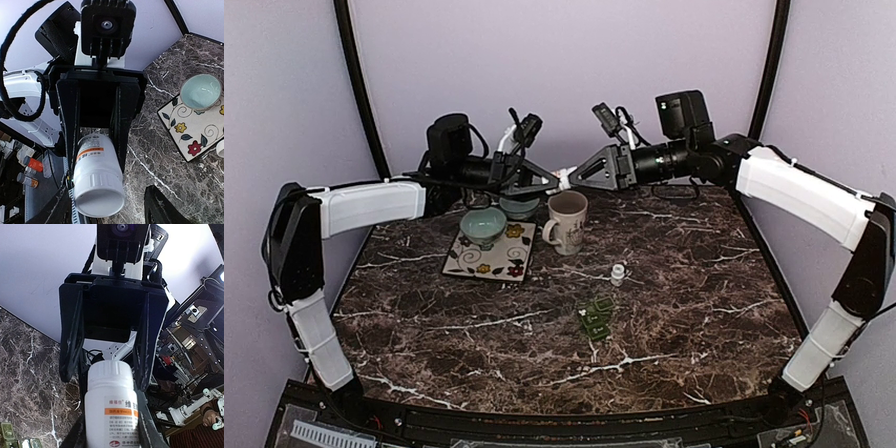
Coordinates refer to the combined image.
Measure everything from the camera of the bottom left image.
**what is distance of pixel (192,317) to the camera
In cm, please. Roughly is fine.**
84 centimeters

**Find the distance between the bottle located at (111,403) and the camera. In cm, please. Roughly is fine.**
8 centimeters

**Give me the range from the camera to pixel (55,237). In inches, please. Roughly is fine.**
20 inches

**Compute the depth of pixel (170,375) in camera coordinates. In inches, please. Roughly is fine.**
143 inches

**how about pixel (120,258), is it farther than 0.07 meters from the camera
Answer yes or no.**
yes

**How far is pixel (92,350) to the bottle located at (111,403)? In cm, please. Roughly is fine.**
79 centimeters

